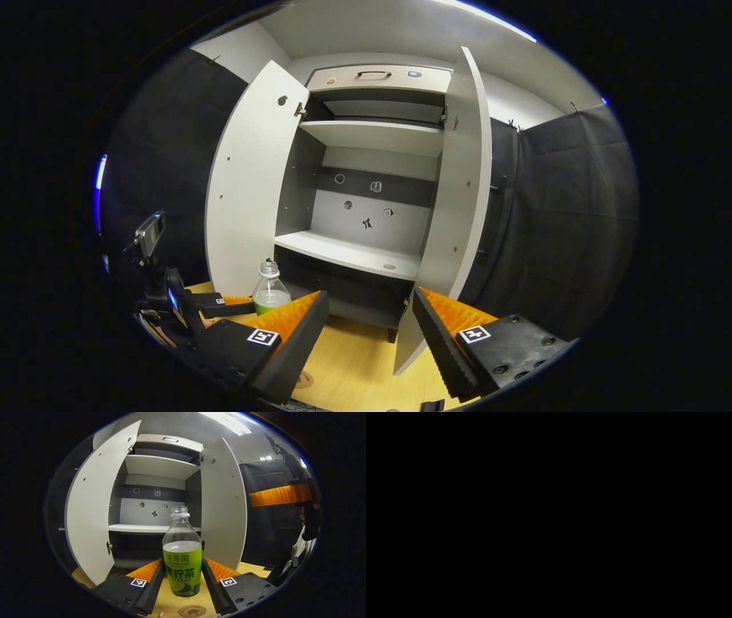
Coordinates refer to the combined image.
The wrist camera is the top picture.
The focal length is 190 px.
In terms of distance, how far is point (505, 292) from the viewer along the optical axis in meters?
0.72

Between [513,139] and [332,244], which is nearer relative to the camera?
[332,244]

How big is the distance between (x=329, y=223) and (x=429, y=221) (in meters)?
0.40

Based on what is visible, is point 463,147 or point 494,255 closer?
point 463,147

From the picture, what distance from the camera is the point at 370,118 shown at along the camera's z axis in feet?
2.31

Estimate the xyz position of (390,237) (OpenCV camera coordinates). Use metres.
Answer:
(0.088, 0.117, 0.697)

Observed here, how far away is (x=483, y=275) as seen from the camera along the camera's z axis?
0.90 metres

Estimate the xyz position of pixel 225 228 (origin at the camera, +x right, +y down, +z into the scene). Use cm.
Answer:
(-33.3, 4.8, 33.3)

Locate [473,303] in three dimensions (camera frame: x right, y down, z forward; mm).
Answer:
(702, 701, 913)

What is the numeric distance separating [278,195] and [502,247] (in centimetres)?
118.0

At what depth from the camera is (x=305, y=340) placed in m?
0.08

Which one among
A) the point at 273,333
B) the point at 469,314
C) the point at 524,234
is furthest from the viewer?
the point at 524,234

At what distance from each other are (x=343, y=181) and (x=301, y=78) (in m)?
0.50

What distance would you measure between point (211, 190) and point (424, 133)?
1.826 ft

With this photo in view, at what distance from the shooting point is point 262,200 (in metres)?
0.45

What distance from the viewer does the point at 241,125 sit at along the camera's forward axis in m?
0.30

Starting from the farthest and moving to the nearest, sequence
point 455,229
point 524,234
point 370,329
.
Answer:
point 524,234 > point 370,329 > point 455,229

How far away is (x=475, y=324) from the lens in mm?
73

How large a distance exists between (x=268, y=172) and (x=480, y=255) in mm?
1141

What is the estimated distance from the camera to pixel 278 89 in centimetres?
36.1

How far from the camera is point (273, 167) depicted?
46.1 cm

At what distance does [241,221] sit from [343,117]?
0.66 meters

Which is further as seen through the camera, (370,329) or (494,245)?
(494,245)
